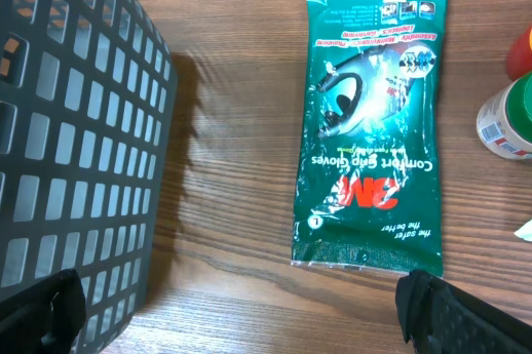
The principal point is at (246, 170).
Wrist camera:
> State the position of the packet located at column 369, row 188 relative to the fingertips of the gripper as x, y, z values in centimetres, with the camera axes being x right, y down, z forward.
(12.4, -1.6, 23.5)
